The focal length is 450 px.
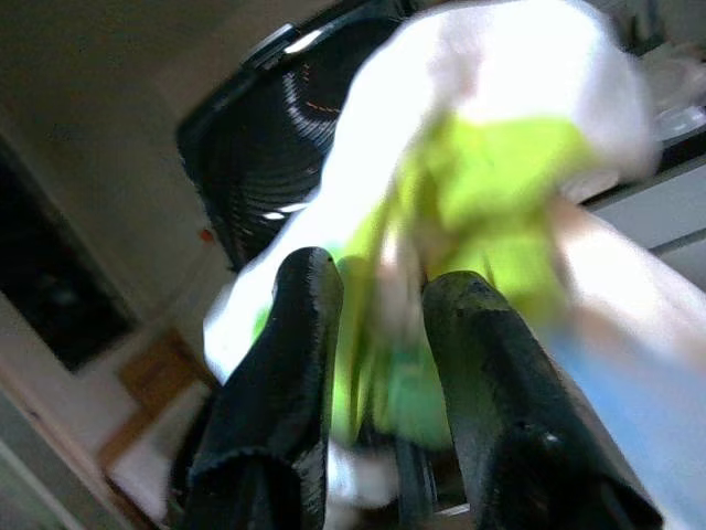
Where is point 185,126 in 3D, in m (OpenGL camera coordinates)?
(-0.299, 0.239, -0.799)

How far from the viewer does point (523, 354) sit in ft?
0.215

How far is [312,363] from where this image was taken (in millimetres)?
64

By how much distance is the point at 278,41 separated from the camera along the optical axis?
709 mm

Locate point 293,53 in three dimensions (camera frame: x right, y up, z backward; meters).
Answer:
(-0.093, 0.328, -0.709)

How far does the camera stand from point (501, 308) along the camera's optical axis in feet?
0.252

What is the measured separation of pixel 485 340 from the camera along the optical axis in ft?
0.232

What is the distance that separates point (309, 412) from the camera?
61 millimetres

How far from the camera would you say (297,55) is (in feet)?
2.325

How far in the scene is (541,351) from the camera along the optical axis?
0.221ft

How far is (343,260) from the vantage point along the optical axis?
11.6 cm
